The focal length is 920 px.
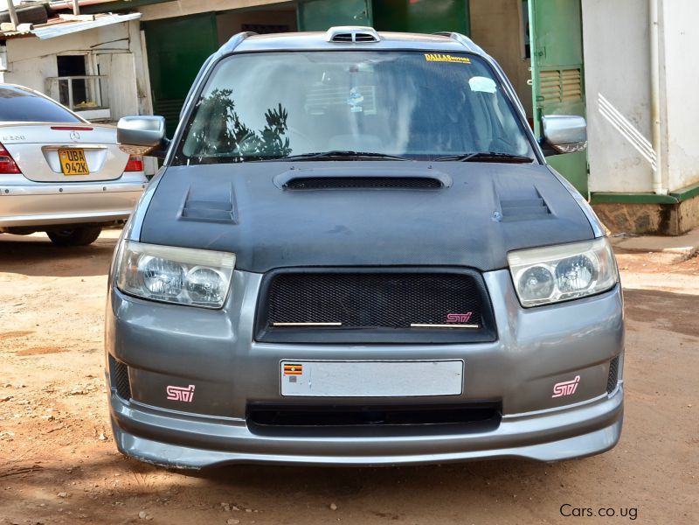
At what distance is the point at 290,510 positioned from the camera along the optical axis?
3.09 meters

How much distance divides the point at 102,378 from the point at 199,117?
58.8 inches

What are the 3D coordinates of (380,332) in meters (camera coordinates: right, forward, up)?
(0.09, 2.77, -0.21)

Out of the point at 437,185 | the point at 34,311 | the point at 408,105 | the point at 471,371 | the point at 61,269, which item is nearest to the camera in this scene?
the point at 471,371

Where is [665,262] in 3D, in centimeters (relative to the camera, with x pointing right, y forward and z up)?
(276, 801, 0)

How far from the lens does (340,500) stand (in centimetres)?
317

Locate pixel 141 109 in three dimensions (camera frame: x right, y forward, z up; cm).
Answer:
(-304, 1343, 223)

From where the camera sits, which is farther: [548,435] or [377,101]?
[377,101]

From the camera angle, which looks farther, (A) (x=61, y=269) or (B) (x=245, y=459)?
(A) (x=61, y=269)

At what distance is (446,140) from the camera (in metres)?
3.82

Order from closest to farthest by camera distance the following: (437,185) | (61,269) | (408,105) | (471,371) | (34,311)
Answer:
(471,371) → (437,185) → (408,105) → (34,311) → (61,269)

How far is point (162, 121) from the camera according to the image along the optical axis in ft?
14.0

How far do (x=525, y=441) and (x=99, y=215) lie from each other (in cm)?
601

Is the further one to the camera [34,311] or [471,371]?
[34,311]

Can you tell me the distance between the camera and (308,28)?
1209cm

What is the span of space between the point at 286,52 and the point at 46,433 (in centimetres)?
196

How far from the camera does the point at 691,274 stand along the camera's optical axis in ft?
24.7

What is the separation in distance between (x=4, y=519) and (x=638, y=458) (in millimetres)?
2350

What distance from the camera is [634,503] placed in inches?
125

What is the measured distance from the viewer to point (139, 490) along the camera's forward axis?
325cm

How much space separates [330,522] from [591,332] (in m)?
1.04

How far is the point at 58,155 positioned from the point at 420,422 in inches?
229

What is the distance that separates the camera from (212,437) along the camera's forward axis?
2.79 meters
